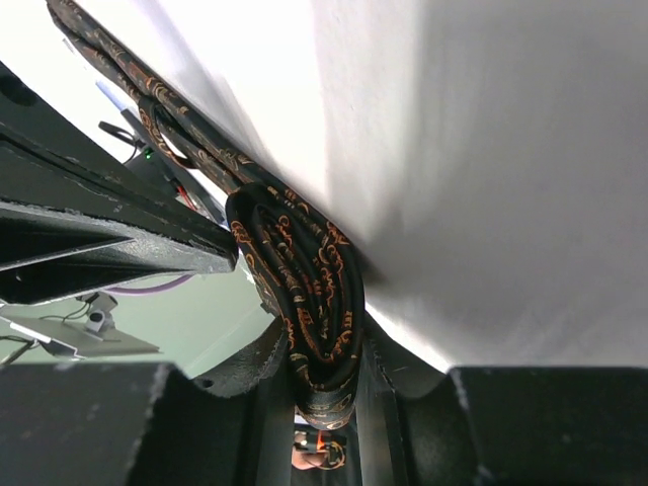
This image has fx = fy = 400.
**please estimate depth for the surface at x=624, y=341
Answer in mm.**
70 millimetres.

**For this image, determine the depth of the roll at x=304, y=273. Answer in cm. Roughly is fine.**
Its depth is about 14 centimetres.

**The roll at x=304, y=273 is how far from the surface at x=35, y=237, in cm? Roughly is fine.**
10 centimetres or so.

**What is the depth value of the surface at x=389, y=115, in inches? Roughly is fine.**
The depth is 3 inches.

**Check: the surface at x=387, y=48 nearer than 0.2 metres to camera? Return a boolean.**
True

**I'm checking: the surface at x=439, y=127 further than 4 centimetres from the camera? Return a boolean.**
True

